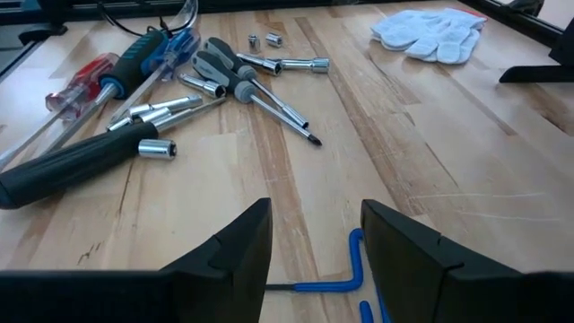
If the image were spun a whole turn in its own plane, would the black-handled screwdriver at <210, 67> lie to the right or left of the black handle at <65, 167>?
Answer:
Right
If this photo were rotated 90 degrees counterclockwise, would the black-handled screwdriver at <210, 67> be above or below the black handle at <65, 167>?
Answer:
Above
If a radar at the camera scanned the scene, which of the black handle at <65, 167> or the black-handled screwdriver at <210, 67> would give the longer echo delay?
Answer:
The black-handled screwdriver
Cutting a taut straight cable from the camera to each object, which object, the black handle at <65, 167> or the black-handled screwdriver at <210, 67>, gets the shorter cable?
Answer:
The black handle
